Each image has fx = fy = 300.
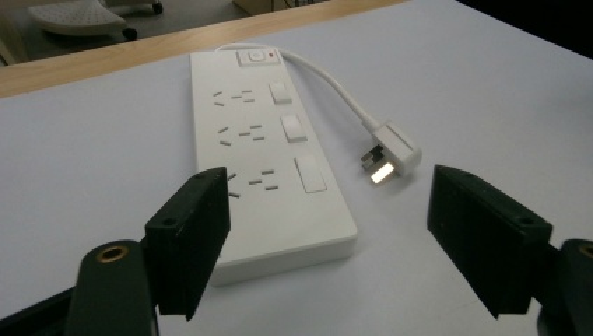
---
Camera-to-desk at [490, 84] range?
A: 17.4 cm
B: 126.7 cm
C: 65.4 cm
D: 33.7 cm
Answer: D
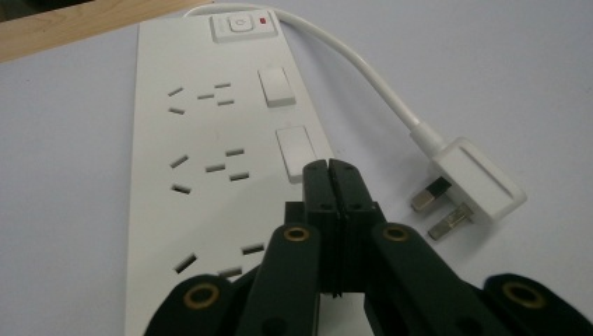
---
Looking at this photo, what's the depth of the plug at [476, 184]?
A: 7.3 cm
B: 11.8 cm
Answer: B
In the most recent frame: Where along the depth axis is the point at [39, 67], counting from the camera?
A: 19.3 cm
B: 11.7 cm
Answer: A
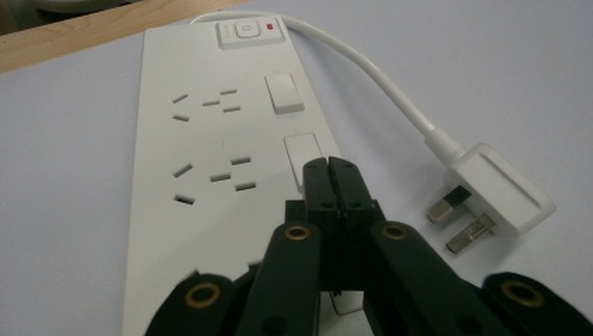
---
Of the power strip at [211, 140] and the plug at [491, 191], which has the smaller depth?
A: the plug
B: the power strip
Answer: A
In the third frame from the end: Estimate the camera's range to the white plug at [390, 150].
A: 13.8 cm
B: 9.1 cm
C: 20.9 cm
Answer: C
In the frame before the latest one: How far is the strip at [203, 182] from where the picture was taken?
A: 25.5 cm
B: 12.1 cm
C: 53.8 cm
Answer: B
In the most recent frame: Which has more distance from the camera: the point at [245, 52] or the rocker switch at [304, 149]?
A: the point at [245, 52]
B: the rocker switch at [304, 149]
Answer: A
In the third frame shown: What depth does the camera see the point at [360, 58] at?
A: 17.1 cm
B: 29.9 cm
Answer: A
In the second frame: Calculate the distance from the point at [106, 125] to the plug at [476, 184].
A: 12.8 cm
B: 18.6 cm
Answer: B
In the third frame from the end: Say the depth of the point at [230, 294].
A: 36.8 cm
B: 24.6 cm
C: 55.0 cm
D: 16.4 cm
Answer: D
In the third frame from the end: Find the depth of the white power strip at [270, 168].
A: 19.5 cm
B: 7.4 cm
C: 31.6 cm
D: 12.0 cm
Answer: A
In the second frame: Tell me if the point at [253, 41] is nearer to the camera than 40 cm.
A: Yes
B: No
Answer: A
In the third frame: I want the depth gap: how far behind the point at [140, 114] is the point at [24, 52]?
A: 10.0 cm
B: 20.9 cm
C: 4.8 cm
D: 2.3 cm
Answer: A
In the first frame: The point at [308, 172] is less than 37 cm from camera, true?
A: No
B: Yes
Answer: B
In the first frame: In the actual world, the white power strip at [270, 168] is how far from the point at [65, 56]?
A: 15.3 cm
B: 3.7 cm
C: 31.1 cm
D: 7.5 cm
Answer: C
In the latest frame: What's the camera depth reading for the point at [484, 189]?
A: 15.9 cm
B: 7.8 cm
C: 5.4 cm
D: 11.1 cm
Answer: D
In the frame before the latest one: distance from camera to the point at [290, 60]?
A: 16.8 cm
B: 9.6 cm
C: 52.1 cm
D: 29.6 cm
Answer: A
